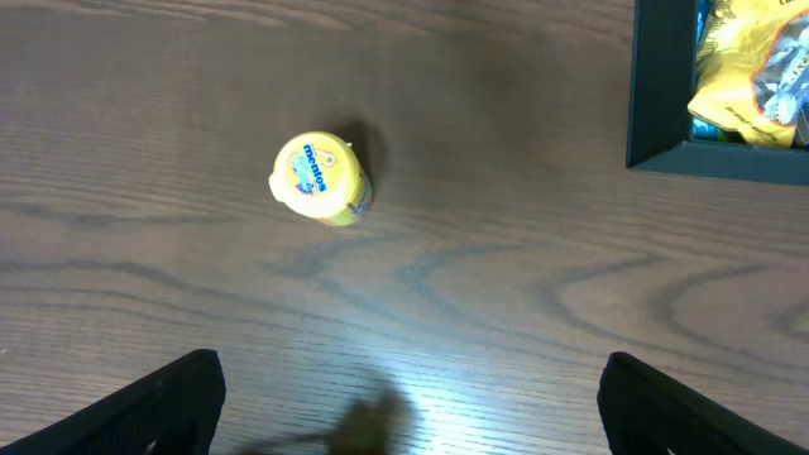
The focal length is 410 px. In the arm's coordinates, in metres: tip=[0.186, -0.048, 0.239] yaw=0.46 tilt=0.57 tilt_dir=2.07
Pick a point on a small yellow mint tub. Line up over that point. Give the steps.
Small yellow mint tub: at (319, 178)
Spot straight below the gripper: (412, 302)
Error right in the image ≈ -0.059 m
Error up in the image ≈ 0.083 m
Image right, in the arm's axes = (cos(yaw), sin(yaw)) = (cos(0.46), sin(0.46)) = (0.896, 0.444)
Image up, in the arm's axes = (-sin(yaw), cos(yaw)) = (-0.444, 0.896)
Move = error right × image right + error up × image up = -0.059 × (0.896, 0.444) + 0.083 × (-0.444, 0.896) = (-0.090, 0.048) m
Target = tip + move = (0.186, -0.048) + (-0.090, 0.048) = (0.096, 0.000) m
Distance to move = √((-0.090)² + 0.048²) = 0.102 m
Lined up to begin with (within 0.02 m)? 0.102 ≥ 0.02, so no
